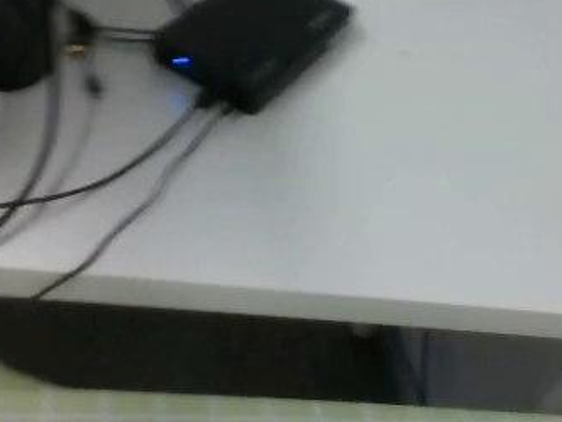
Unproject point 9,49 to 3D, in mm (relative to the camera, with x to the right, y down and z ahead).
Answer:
(-242, -144, 925)

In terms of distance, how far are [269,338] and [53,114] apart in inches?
38.69

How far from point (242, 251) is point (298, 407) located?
14.2 cm

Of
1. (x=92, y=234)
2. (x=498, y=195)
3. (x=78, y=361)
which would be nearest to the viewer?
(x=92, y=234)

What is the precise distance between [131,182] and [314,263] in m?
0.170

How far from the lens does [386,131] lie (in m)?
0.988

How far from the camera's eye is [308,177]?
0.920m

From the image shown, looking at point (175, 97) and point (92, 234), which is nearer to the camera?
point (92, 234)

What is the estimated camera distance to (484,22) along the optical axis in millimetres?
1166

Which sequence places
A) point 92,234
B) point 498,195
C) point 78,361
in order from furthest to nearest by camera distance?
point 78,361, point 498,195, point 92,234

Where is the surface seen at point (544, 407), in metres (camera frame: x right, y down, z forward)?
(0.285, 0.213, 1.113)

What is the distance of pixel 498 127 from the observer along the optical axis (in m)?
1.030

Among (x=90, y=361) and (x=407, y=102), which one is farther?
(x=90, y=361)

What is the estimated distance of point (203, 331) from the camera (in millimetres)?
1815

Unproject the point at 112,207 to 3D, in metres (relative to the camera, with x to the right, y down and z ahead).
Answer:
(-0.138, -0.003, 0.851)

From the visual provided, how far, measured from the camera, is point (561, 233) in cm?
93.9

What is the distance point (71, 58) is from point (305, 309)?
33.6cm

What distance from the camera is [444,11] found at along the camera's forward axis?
1.166 m

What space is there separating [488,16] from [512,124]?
0.636 ft

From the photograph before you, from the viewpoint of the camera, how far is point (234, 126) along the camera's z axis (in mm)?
949

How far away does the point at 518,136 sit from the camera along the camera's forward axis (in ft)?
3.373

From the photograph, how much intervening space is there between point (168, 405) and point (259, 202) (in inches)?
8.26

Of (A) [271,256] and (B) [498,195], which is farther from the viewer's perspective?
(B) [498,195]
